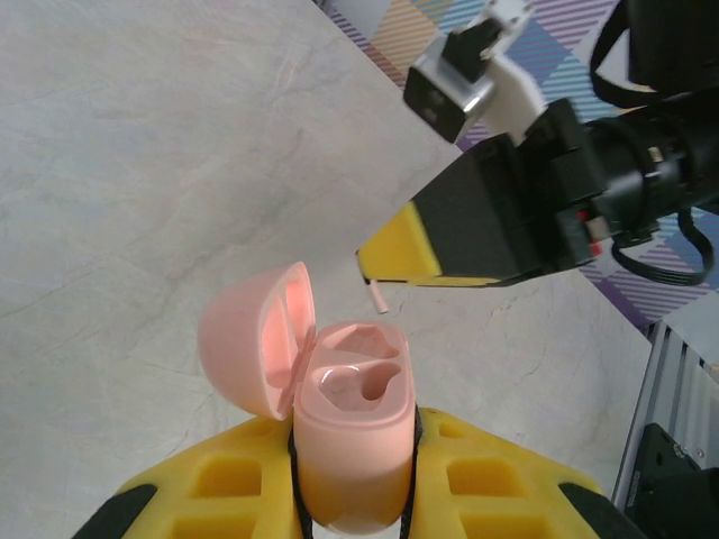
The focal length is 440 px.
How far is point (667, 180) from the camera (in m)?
0.198
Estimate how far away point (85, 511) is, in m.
0.213
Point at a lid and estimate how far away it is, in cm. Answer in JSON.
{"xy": [255, 331], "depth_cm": 6.6}
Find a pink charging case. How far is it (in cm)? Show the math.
Location: (343, 376)
Edge pixels: (249, 280), (408, 493)
Size in the image = √((408 − 249)² + (493 − 280)²) = 266 px
True size ≈ 4.5 cm
Depth = focal length × true size / size in the image = 440 × 4.5 / 266 = 7.4 cm
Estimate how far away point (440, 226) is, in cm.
18.8
